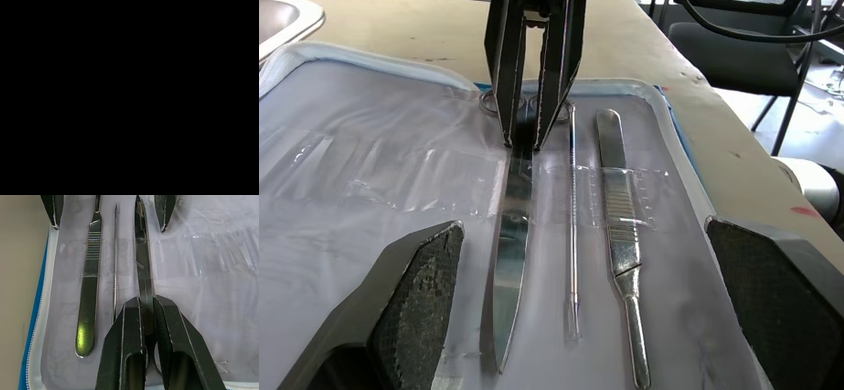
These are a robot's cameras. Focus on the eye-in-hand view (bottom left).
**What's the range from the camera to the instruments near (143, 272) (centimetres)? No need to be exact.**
about 11 centimetres

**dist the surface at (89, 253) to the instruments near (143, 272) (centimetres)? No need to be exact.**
about 4 centimetres

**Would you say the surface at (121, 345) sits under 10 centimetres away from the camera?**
yes

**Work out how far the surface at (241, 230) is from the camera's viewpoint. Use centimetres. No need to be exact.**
about 13 centimetres

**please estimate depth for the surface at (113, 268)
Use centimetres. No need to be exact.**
about 11 centimetres

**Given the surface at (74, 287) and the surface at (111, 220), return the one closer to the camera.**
the surface at (74, 287)

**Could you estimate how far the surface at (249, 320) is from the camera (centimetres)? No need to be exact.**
about 10 centimetres

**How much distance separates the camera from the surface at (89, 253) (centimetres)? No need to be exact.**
about 12 centimetres

